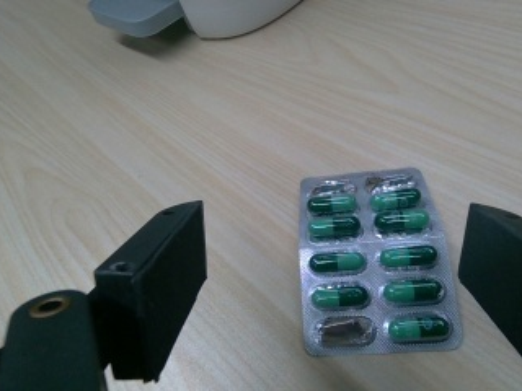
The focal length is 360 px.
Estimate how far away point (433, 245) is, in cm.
13.7
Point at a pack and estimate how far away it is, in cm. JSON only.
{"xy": [377, 261], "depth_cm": 13.7}
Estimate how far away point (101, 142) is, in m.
0.213
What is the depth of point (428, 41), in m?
0.220
